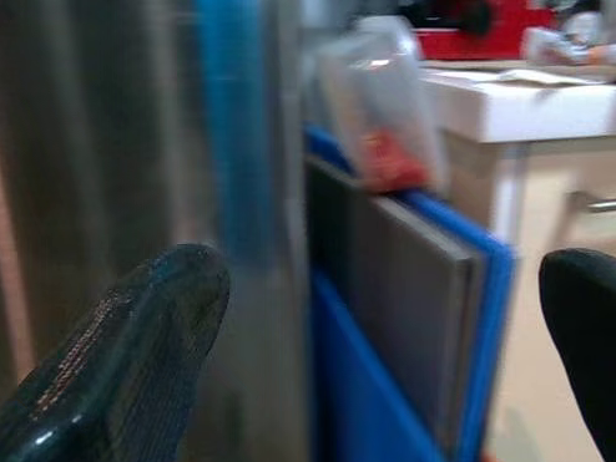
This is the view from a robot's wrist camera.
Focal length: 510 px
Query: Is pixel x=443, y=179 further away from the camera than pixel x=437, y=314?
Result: yep
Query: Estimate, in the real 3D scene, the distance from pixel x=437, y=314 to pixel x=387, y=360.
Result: 3 in
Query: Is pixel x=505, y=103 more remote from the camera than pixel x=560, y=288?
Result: yep
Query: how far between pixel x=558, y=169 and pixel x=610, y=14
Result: 31 in
